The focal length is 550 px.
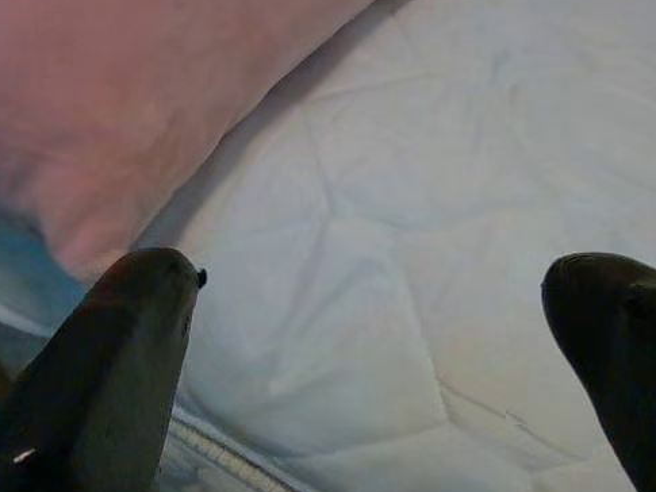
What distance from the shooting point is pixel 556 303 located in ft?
0.33

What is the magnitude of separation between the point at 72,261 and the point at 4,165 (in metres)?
0.04

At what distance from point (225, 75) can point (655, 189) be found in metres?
0.22

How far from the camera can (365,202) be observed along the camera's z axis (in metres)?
0.27

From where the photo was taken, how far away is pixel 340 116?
31.3 centimetres

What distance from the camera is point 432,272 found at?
0.815ft

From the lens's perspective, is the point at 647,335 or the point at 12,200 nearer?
the point at 647,335

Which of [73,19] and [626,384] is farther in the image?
[73,19]

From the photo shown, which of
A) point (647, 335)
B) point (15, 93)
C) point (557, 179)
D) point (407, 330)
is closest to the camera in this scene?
point (647, 335)

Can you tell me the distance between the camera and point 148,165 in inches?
9.17

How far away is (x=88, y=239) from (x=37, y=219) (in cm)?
2.0

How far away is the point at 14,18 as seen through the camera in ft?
0.62

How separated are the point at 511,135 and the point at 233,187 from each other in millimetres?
155

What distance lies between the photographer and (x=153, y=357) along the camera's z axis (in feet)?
0.26

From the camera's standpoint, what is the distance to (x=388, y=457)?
226mm

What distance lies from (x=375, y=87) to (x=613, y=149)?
0.453 ft

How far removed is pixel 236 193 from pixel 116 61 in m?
0.09

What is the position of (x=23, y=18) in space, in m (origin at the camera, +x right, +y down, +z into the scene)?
(-0.106, -0.079, 0.190)

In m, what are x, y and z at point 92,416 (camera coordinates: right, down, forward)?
(-0.026, 0.019, 0.062)

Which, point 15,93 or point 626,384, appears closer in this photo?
point 626,384

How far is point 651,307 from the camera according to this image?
7.5 centimetres

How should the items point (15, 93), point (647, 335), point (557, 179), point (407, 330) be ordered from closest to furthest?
point (647, 335) → point (15, 93) → point (407, 330) → point (557, 179)

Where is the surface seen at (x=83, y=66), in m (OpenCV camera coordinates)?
(-0.091, -0.067, 0.205)
